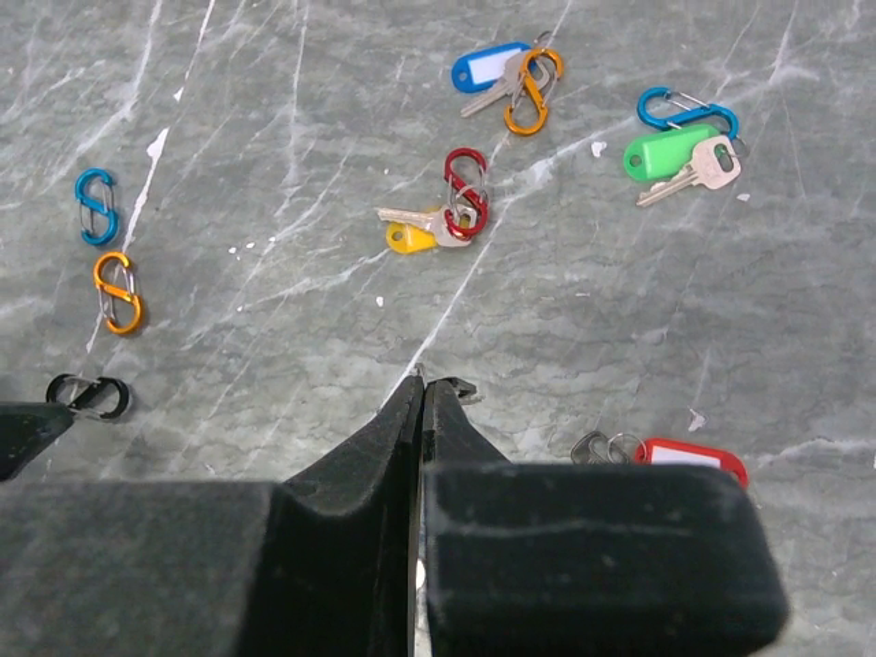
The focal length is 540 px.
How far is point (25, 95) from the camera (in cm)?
35.5
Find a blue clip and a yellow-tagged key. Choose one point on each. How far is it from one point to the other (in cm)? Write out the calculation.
Blue clip: pixel (678, 107), depth ≈ 28.3 cm
Yellow-tagged key: pixel (408, 236), depth ≈ 28.7 cm
Offset in the image plane ≈ 15.8 cm
Depth offset = 28.7 - 28.3 = 0.4 cm
Total distance = sqrt(offset in the image plane^2 + depth offset^2) = sqrt(15.8^2 + 0.4^2) = 15.8 cm
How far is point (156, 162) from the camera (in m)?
0.33
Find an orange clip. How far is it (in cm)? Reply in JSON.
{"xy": [531, 93], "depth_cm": 29.1}
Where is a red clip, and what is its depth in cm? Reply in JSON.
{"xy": [466, 192], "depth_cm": 28.2}
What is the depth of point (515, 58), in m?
0.30
